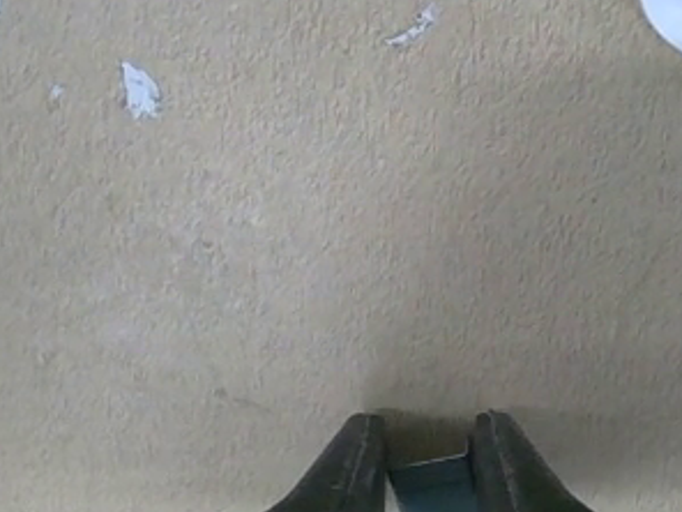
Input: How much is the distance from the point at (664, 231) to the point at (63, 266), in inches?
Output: Around 3.3 in.
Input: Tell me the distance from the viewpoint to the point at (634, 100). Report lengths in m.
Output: The point at (634, 100) sits about 0.129 m away.
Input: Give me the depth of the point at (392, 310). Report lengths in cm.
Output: About 14.3 cm from the camera.
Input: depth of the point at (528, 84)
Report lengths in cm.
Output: Roughly 12.9 cm.
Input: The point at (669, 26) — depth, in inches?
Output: Somewhere near 4.6 in.
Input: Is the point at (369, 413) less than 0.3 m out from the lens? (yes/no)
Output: yes
